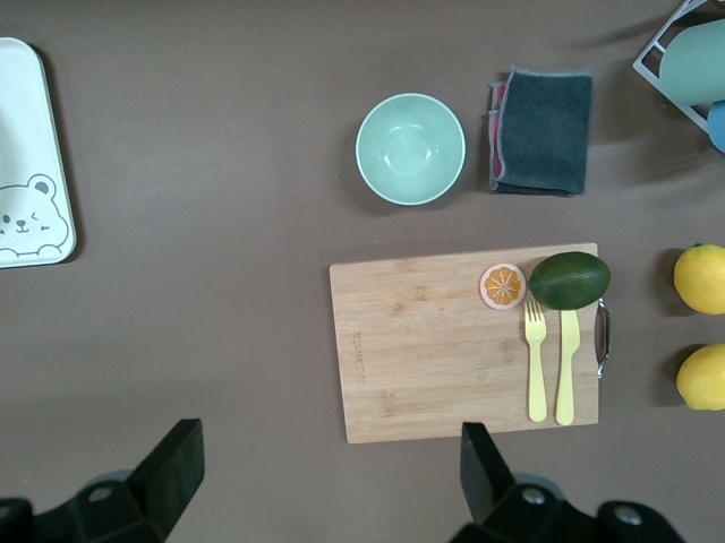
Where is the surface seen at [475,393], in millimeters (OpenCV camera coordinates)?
(141, 154, 564)

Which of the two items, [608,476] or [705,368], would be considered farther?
[608,476]

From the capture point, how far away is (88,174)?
1.788 feet

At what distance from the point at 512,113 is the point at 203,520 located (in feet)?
2.21

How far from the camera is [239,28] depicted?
0.52 m

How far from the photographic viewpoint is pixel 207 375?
1.899ft

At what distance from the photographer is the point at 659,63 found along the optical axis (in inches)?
18.40

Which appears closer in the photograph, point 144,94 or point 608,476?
point 144,94

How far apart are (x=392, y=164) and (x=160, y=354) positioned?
38.9 cm

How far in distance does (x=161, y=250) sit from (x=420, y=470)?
1.472ft

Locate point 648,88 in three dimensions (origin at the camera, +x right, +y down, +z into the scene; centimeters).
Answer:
(33.9, -22.1, 51.9)

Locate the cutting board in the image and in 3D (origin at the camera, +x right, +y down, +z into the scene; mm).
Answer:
[437, 358], at (92, 108, 557)

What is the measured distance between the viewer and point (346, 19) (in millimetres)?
515

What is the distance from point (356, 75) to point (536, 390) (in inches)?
17.78

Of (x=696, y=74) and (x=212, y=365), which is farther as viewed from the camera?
(x=212, y=365)

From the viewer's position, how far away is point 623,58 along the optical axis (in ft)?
1.69

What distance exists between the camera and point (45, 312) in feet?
1.87

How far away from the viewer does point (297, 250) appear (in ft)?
1.82
